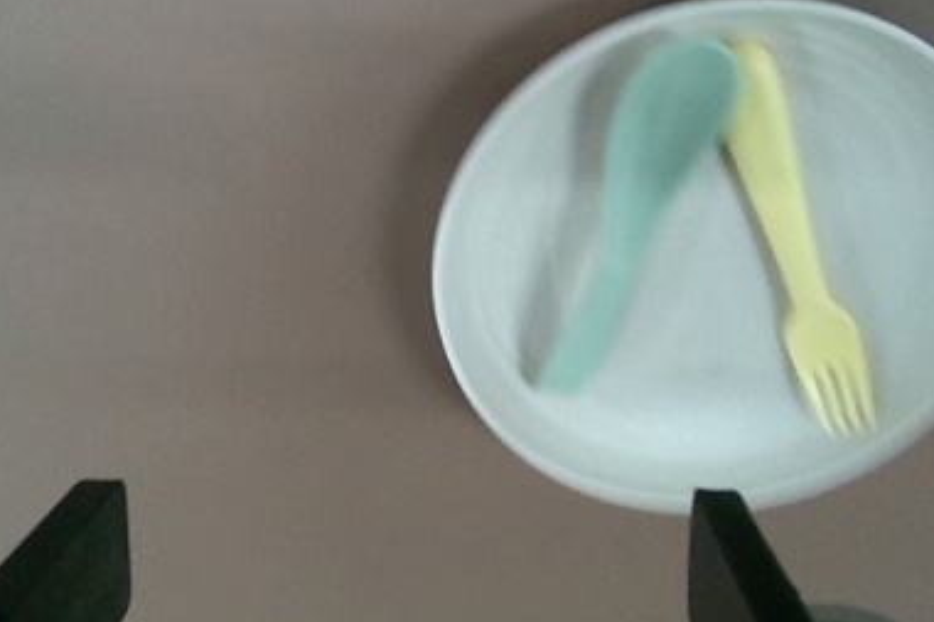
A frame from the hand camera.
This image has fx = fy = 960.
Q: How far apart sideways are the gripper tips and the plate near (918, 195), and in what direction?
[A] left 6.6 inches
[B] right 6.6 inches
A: B
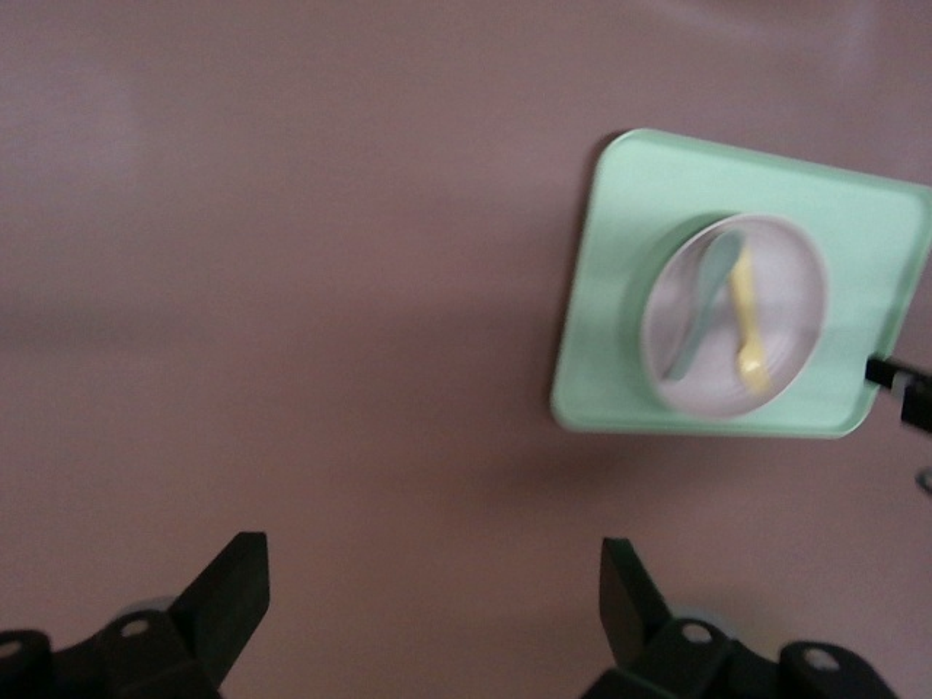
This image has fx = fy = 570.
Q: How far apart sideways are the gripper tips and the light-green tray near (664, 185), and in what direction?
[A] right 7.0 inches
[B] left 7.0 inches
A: A
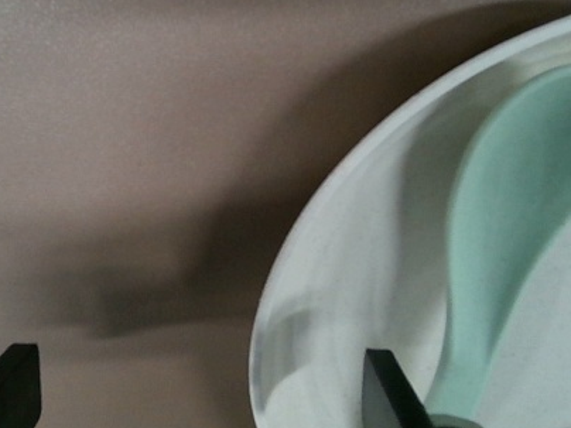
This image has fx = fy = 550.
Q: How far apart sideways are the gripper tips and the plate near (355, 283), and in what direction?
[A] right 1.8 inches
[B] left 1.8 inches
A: A
